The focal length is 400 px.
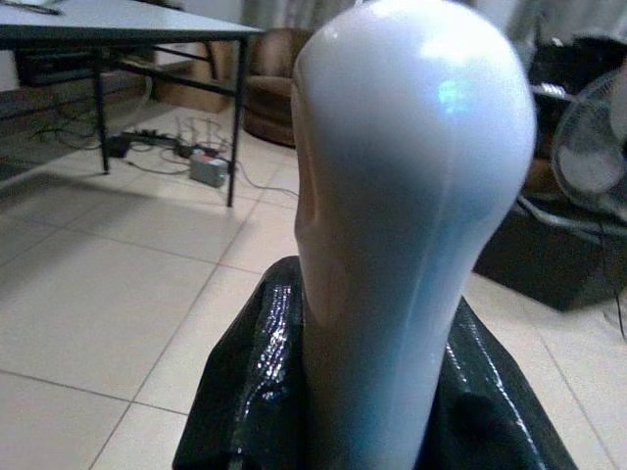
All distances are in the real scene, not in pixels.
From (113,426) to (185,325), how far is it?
254 millimetres

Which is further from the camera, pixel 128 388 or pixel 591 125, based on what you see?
pixel 591 125

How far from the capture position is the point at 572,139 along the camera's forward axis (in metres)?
1.10

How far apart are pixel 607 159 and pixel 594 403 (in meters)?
0.65

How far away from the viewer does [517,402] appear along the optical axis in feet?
0.18

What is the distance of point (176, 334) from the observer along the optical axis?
0.90 metres

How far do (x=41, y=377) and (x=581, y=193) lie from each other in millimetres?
1412

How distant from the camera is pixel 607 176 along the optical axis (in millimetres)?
1105

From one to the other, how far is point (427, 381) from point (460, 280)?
15mm

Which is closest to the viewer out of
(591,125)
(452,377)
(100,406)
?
(452,377)

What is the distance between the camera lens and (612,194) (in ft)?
3.70

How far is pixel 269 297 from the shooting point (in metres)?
0.07

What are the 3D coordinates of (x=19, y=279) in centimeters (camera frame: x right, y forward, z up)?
(-70.4, 94.4, -10.4)

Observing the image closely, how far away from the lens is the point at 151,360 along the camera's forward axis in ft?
2.74

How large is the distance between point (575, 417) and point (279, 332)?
1097mm

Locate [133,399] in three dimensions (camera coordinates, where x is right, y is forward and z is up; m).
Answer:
(-0.349, 0.764, -0.314)

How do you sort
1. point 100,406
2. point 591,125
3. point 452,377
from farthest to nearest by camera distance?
point 591,125 → point 100,406 → point 452,377

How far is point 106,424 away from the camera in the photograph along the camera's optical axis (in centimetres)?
71.6

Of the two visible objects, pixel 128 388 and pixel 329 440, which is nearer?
pixel 329 440

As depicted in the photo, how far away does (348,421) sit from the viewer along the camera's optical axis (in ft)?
0.18

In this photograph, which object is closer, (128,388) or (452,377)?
(452,377)

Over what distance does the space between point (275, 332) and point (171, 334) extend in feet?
3.00

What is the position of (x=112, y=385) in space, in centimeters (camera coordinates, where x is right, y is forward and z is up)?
(-39.8, 77.9, -29.4)
